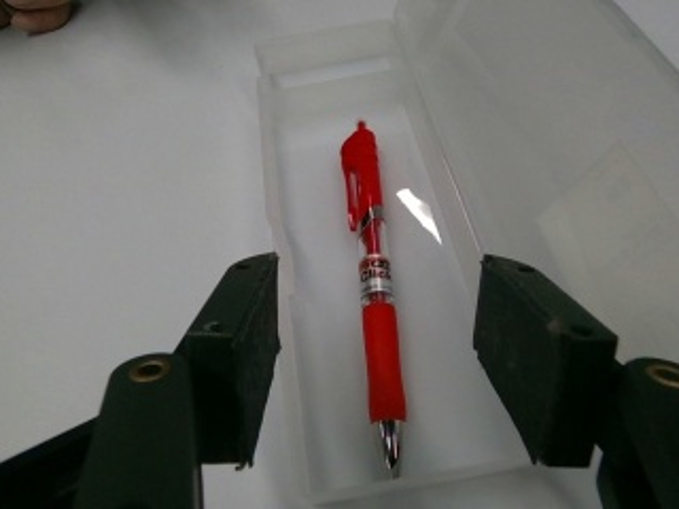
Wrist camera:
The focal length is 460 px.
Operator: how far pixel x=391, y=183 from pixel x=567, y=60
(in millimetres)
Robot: about 83 mm
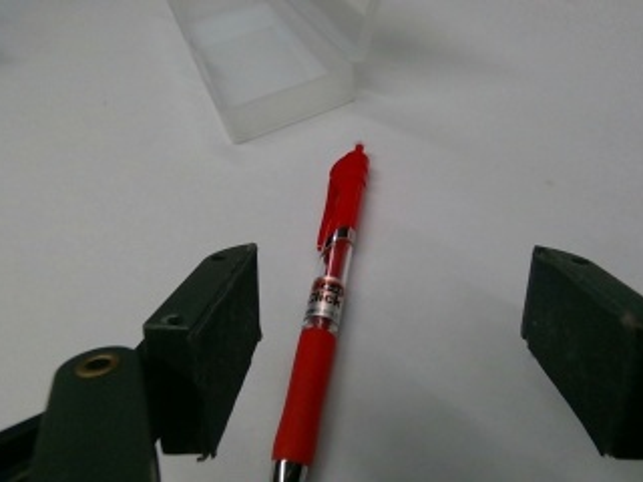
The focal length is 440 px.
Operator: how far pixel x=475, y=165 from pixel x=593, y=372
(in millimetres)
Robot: about 127 mm
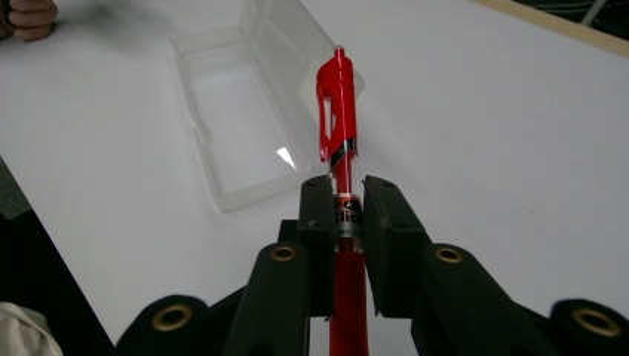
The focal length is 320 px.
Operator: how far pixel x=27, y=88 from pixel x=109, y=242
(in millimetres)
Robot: about 213 mm
